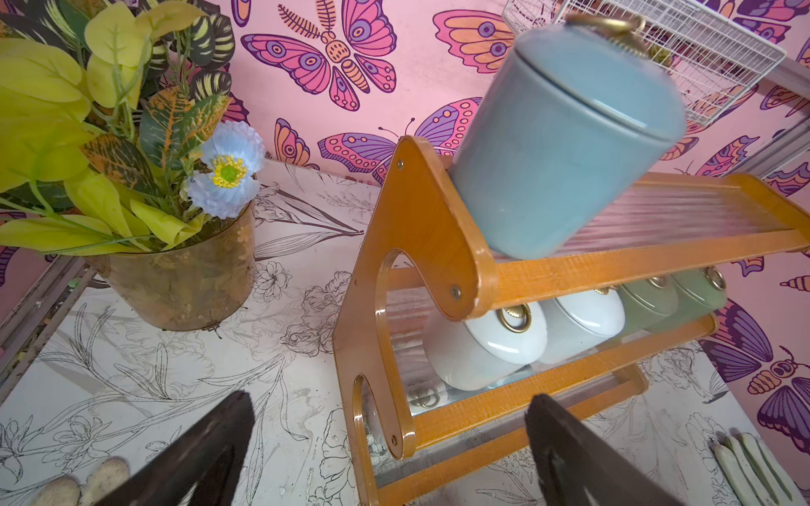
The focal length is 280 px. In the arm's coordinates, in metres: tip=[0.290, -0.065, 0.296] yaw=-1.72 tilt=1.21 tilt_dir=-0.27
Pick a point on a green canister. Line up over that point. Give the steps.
Green canister: pixel (698, 283)
Going straight down, the gripper lands at: (311, 481)
Gap right in the picture ≈ 0.363 m
Gap up in the picture ≈ 0.151 m
Picture right, in the arm's axes = (cos(yaw), sin(yaw)) = (cos(-1.72), sin(-1.72)) = (-0.149, -0.989)
Picture up, in the arm's axes = (-sin(yaw), cos(yaw)) = (0.989, -0.149)
Move = gap right × picture right + gap up × picture up = 0.363 × (-0.149, -0.989) + 0.151 × (0.989, -0.149) = (0.095, -0.382) m
New position = tip + move = (0.290, -0.065) + (0.095, -0.382) = (0.385, -0.447) m
Length of the move = √(0.095² + (-0.382)²) = 0.394 m
Lined up before the move (within 0.02 m)? 0.394 ≥ 0.02, so no
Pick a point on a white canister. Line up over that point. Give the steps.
White canister: pixel (476, 350)
Going straight down, the gripper lands at: (311, 481)
Gap right in the picture ≈ 0.083 m
Gap up in the picture ≈ 0.056 m
Picture right, in the arm's axes = (cos(yaw), sin(yaw)) = (cos(-1.72), sin(-1.72)) = (-0.149, -0.989)
Picture up, in the arm's axes = (-sin(yaw), cos(yaw)) = (0.989, -0.149)
Move = gap right × picture right + gap up × picture up = 0.083 × (-0.149, -0.989) + 0.056 × (0.989, -0.149) = (0.043, -0.090) m
New position = tip + move = (0.290, -0.065) + (0.043, -0.090) = (0.333, -0.155) m
Length of the move = √(0.043² + (-0.090)²) = 0.100 m
Lined up before the move (within 0.02 m)? 0.100 ≥ 0.02, so no
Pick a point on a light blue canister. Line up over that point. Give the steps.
Light blue canister: pixel (580, 118)
Going straight down, the gripper lands at: (311, 481)
Gap right in the picture ≈ 0.047 m
Gap up in the picture ≈ 0.073 m
Picture right, in the arm's axes = (cos(yaw), sin(yaw)) = (cos(-1.72), sin(-1.72)) = (-0.149, -0.989)
Picture up, in the arm's axes = (-sin(yaw), cos(yaw)) = (0.989, -0.149)
Move = gap right × picture right + gap up × picture up = 0.047 × (-0.149, -0.989) + 0.073 × (0.989, -0.149) = (0.065, -0.057) m
New position = tip + move = (0.290, -0.065) + (0.065, -0.057) = (0.355, -0.122) m
Length of the move = √(0.065² + (-0.057)²) = 0.086 m
Lined up before the move (within 0.02 m)? 0.086 ≥ 0.02, so no
